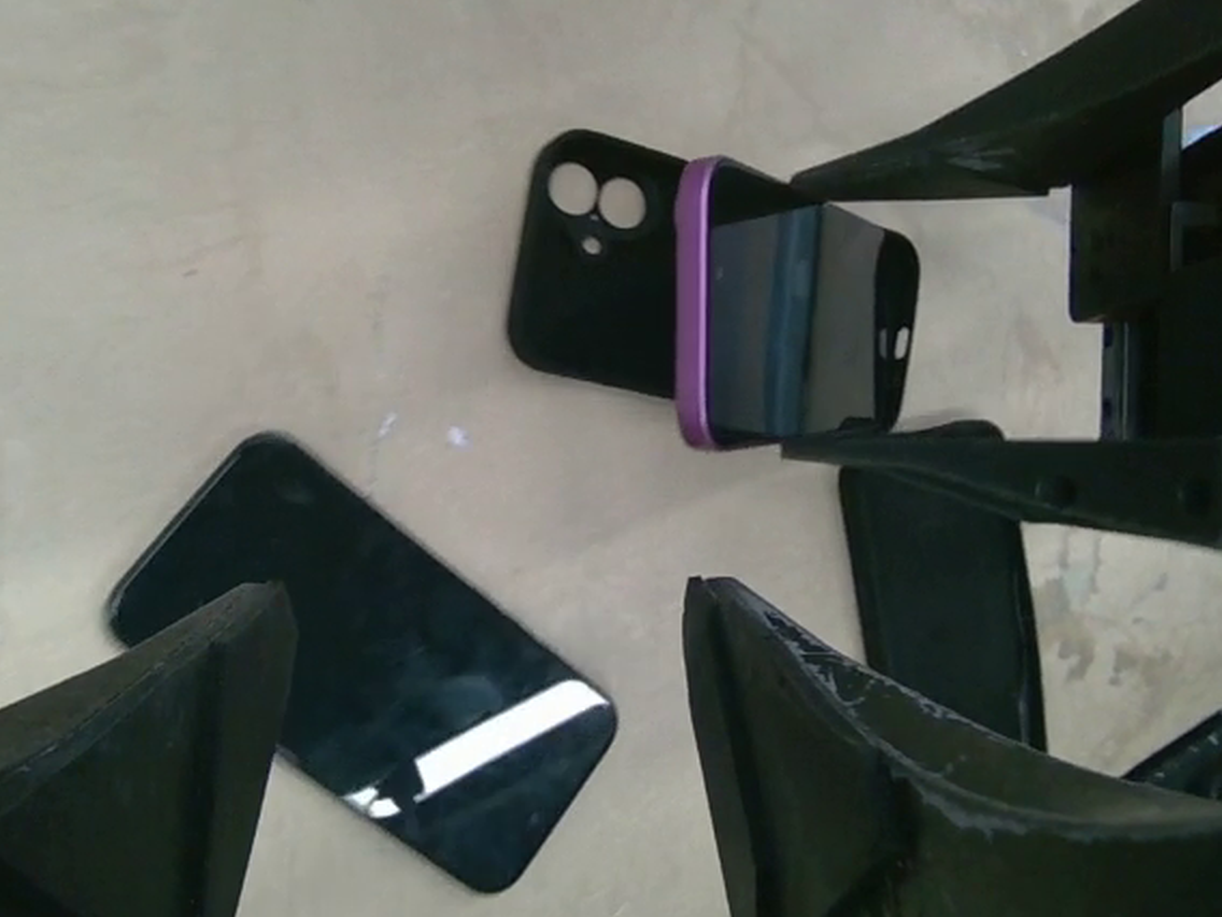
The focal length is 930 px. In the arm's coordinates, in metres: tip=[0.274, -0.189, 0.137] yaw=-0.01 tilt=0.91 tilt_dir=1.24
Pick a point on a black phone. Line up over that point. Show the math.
Black phone: pixel (366, 661)
Where the gripper would land: (345, 539)
Offset right in the image: about 0.006 m
Offset up in the image: about -0.036 m
Image right, in the arm's axes = (cos(yaw), sin(yaw)) = (cos(-0.01), sin(-0.01)) = (1.000, -0.010)
Image up, in the arm's axes = (-sin(yaw), cos(yaw)) = (0.010, 1.000)
Move = offset right * image right + offset up * image up = 0.006 * (1.000, -0.010) + (-0.036) * (0.010, 1.000) = (0.006, -0.036) m
Goal = tip + move = (0.274, -0.189) + (0.006, -0.036) = (0.280, -0.225) m
Distance to move = sqrt(0.006^2 + (-0.036)^2) = 0.036 m
Lined up to begin with (within 0.02 m)? 0.036 >= 0.02, so no
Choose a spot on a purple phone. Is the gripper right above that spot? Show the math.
Purple phone: pixel (786, 328)
Where the gripper would land: (345, 539)
Offset right in the image: about 0.099 m
Offset up in the image: about 0.056 m
Image right, in the arm's axes = (cos(yaw), sin(yaw)) = (cos(-0.01), sin(-0.01)) = (1.000, -0.010)
Image up, in the arm's axes = (-sin(yaw), cos(yaw)) = (0.010, 1.000)
Move = offset right * image right + offset up * image up = 0.099 * (1.000, -0.010) + 0.056 * (0.010, 1.000) = (0.100, 0.055) m
Goal = tip + move = (0.274, -0.189) + (0.100, 0.055) = (0.374, -0.134) m
Distance to move = sqrt(0.100^2 + 0.055^2) = 0.114 m
Lined up (within 0.02 m)? 0.114 >= 0.02, so no
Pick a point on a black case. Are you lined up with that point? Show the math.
Black case: pixel (592, 274)
Where the gripper would land: (345, 539)
Offset right in the image: about 0.077 m
Offset up in the image: about 0.081 m
Image right, in the arm's axes = (cos(yaw), sin(yaw)) = (cos(-0.01), sin(-0.01)) = (1.000, -0.010)
Image up, in the arm's axes = (-sin(yaw), cos(yaw)) = (0.010, 1.000)
Move = offset right * image right + offset up * image up = 0.077 * (1.000, -0.010) + 0.081 * (0.010, 1.000) = (0.078, 0.080) m
Goal = tip + move = (0.274, -0.189) + (0.078, 0.080) = (0.352, -0.109) m
Distance to move = sqrt(0.078^2 + 0.080^2) = 0.112 m
Lined up (within 0.02 m)? 0.112 >= 0.02, so no
